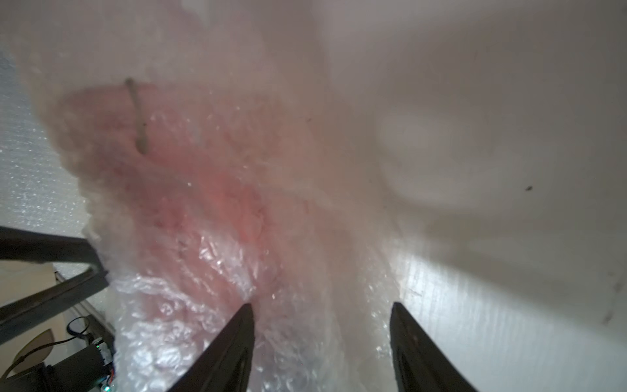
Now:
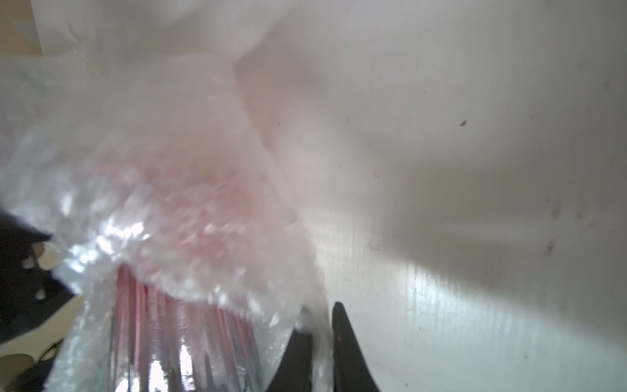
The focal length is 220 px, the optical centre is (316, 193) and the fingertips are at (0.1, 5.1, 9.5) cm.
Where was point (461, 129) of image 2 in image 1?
[526, 192]
